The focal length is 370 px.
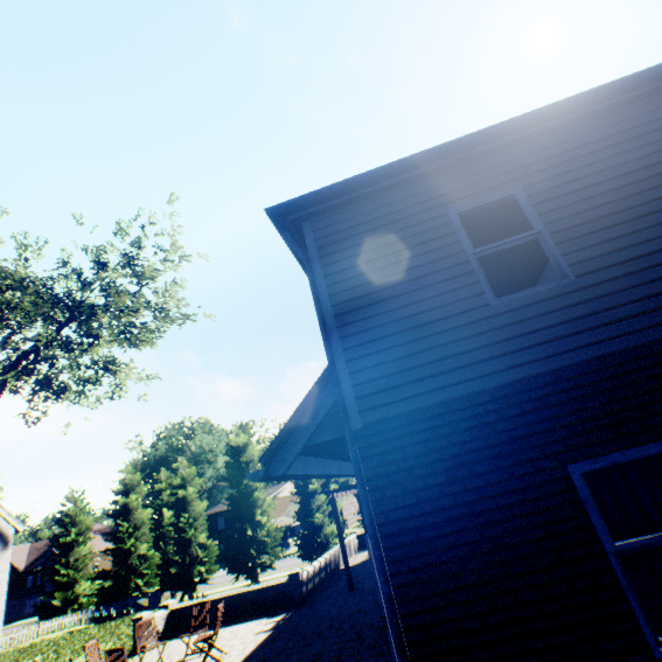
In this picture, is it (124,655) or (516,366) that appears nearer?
(516,366)

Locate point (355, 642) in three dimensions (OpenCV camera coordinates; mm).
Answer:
(546, 6740, 8350)

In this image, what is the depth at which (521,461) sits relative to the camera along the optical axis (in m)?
3.99

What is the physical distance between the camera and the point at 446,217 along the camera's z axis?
5.22 metres

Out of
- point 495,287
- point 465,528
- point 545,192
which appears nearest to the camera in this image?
point 465,528

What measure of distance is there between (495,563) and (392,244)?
3941mm

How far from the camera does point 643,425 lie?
12.5ft

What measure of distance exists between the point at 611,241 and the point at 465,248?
173cm

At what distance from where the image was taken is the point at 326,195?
17.8 ft

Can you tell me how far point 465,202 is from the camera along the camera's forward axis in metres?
5.23

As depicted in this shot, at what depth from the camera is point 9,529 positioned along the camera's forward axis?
81.2 feet

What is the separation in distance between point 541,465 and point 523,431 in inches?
14.3

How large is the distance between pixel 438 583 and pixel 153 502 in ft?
202

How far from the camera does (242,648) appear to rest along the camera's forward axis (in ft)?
33.0

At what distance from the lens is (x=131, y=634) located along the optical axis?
51.3ft

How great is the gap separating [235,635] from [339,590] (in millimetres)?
3721

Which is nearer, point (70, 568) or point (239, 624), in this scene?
point (239, 624)

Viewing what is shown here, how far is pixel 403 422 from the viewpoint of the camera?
4439mm

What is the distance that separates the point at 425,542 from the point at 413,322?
97.3 inches

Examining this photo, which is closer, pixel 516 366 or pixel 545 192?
pixel 516 366

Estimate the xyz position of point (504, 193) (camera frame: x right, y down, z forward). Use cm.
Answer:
(244, -194, 510)

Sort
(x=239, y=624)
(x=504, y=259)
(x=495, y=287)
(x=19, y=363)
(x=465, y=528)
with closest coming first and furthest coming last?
(x=465, y=528) → (x=504, y=259) → (x=495, y=287) → (x=239, y=624) → (x=19, y=363)

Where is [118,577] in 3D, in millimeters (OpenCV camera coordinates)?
(-16766, 19424, 30814)
